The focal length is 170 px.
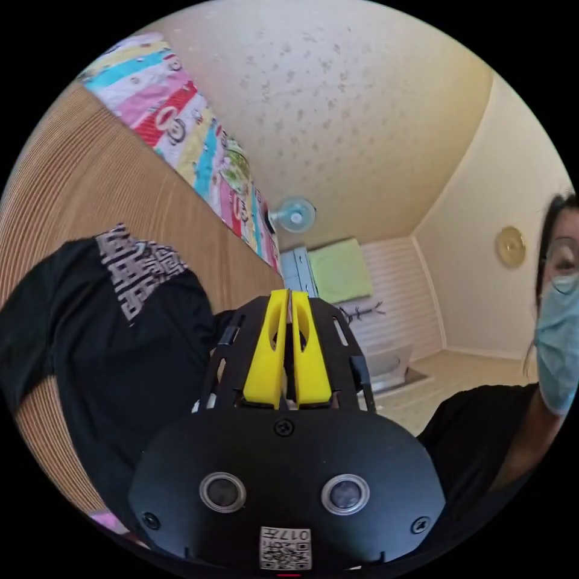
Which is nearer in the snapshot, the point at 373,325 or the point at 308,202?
the point at 308,202

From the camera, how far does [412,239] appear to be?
10.289 feet

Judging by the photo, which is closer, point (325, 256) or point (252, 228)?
point (252, 228)

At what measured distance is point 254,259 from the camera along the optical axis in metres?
1.103

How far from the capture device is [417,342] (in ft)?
8.850

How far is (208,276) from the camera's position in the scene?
1.959ft

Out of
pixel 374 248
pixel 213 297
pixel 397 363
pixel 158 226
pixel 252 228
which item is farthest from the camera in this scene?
pixel 374 248

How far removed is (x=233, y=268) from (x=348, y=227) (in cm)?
236.9

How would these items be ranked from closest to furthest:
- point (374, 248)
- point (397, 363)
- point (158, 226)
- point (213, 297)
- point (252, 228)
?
point (158, 226)
point (213, 297)
point (252, 228)
point (397, 363)
point (374, 248)

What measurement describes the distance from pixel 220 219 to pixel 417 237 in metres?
3.946

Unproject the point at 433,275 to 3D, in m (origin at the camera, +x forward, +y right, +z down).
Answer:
(2.836, 2.945, -0.424)

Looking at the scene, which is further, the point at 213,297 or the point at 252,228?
the point at 252,228

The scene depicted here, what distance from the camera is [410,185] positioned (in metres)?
1.683

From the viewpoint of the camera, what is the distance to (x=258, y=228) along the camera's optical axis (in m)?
1.351

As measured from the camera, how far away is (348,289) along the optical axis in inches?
107.19

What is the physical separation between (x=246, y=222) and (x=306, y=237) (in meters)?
1.658

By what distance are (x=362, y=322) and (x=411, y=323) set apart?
107.5 centimetres

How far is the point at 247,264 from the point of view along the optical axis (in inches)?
38.79

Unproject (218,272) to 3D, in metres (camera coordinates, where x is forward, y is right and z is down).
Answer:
(0.664, -0.315, -0.099)

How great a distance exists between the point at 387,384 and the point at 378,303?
4.717 ft

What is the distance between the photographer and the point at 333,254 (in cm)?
287.7

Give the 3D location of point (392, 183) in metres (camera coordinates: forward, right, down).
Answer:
(1.654, 1.259, -1.438)

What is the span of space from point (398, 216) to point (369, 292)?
4.784ft
